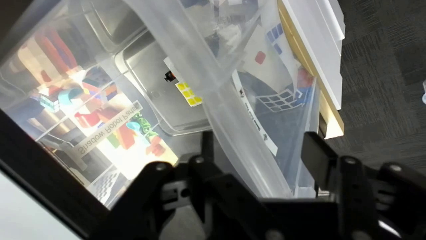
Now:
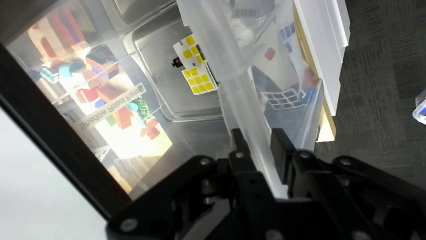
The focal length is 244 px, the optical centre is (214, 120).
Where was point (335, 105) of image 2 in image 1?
[339, 100]
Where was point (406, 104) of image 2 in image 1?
[414, 90]
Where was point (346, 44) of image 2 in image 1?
[343, 36]
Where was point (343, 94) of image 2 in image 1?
[347, 88]
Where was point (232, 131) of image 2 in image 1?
moved
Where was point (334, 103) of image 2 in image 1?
[339, 98]
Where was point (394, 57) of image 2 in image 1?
[394, 44]
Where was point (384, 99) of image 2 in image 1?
[391, 88]
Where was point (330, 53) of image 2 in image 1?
[327, 47]
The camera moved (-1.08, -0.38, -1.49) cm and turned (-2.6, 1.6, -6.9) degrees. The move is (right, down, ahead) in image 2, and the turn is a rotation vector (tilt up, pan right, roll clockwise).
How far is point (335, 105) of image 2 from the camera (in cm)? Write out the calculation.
Match in image 1: (339, 100)
Lens distortion: small
Without the rotation = (339, 100) rotated by (2.6, -1.6, 6.9) degrees = (333, 104)
Disparity in x = 333 - 335 = -2 px, too small to triangulate
Depth by eye ≈ 54.3 cm
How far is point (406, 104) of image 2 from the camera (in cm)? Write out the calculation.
Match in image 1: (414, 90)
Lens distortion: small
Without the rotation = (414, 90) rotated by (2.6, -1.6, 6.9) degrees = (406, 103)
Disparity in y = 103 - 104 = -1 px, too small to triangulate
Depth by eye ≈ 126.5 cm
